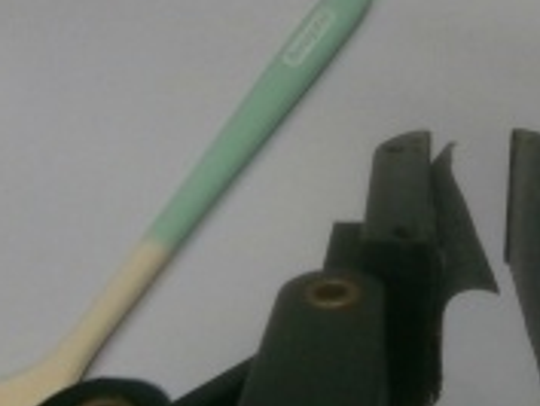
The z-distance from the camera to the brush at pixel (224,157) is 0.203 m.
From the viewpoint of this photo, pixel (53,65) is 0.240 m away.
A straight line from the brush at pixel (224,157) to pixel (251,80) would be 0.031 m long.
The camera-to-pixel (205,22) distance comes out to 0.233 m.
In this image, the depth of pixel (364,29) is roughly 0.217 m.
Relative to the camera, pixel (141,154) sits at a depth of 0.217 m.
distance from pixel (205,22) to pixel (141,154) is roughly 0.052 m
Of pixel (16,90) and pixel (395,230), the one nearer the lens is pixel (395,230).
